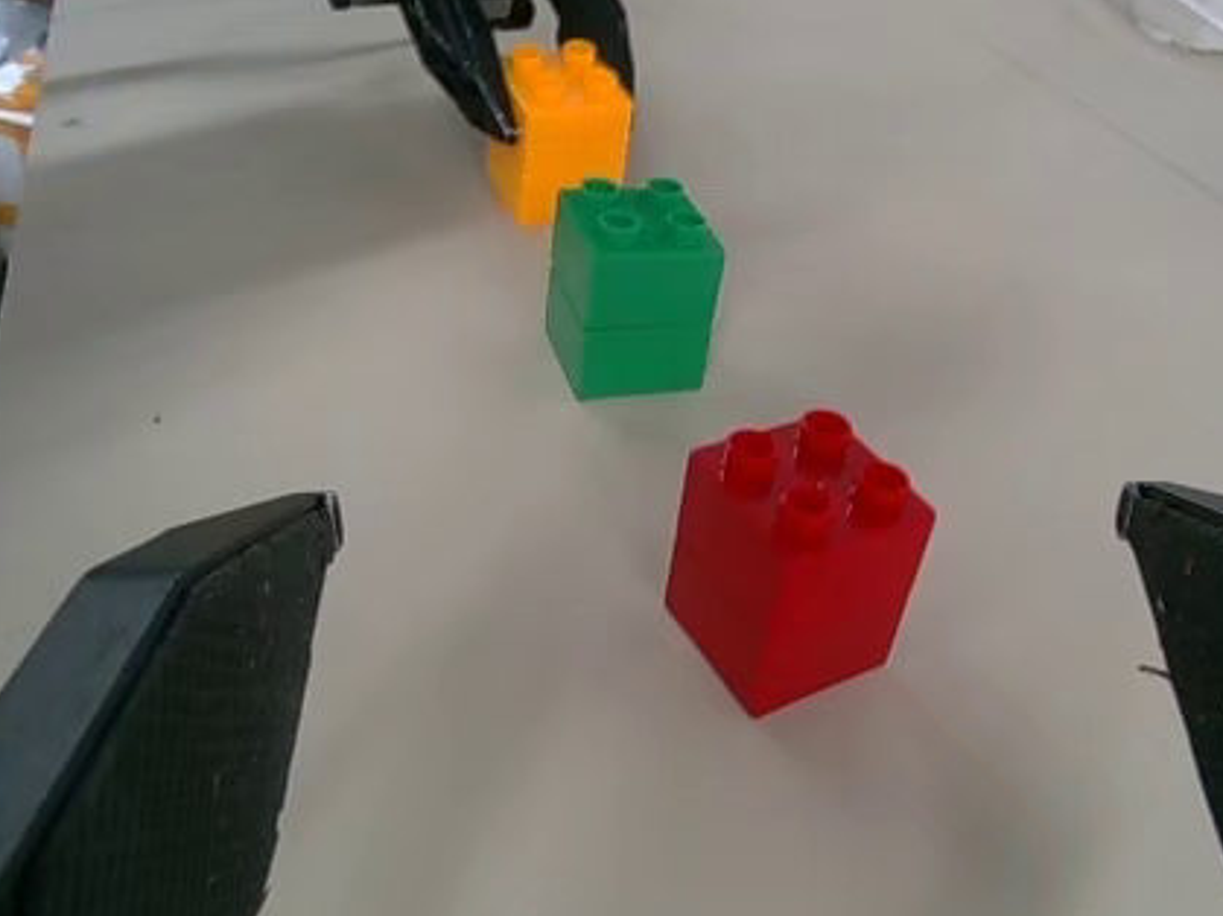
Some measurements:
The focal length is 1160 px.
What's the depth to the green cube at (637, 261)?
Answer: I'd estimate 24.9 centimeters.
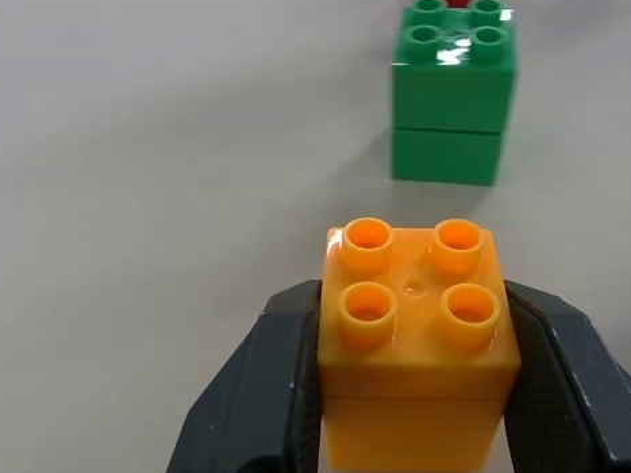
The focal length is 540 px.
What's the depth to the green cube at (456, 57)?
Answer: I'd estimate 13.9 centimeters.
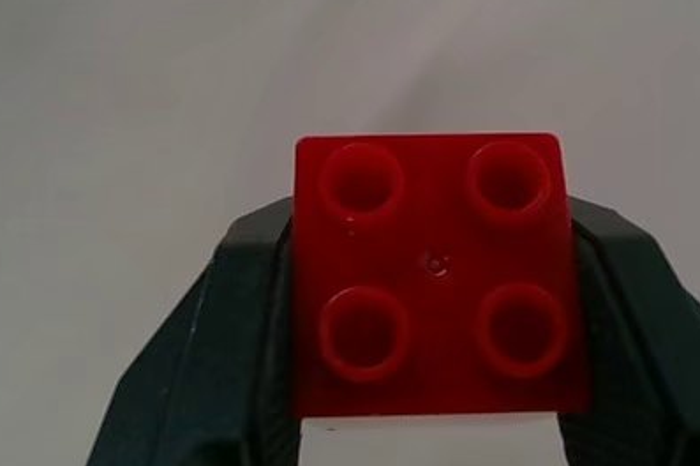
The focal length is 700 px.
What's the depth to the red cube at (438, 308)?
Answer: I'd estimate 7.5 centimeters.
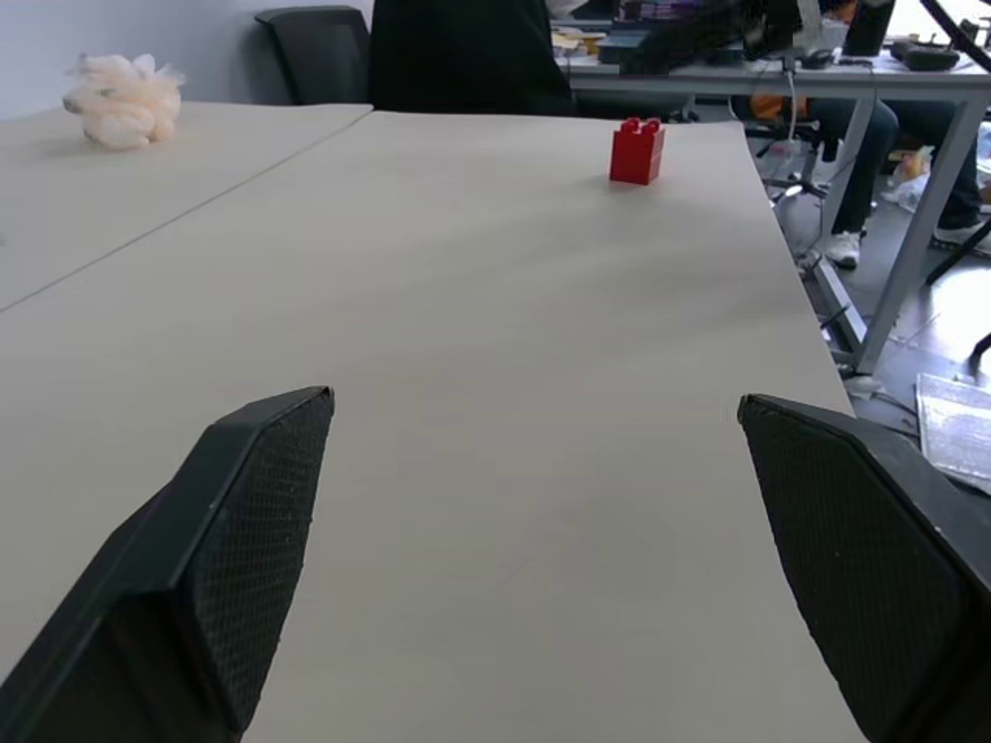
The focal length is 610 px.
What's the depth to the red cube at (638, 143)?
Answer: I'd estimate 48.3 centimeters.
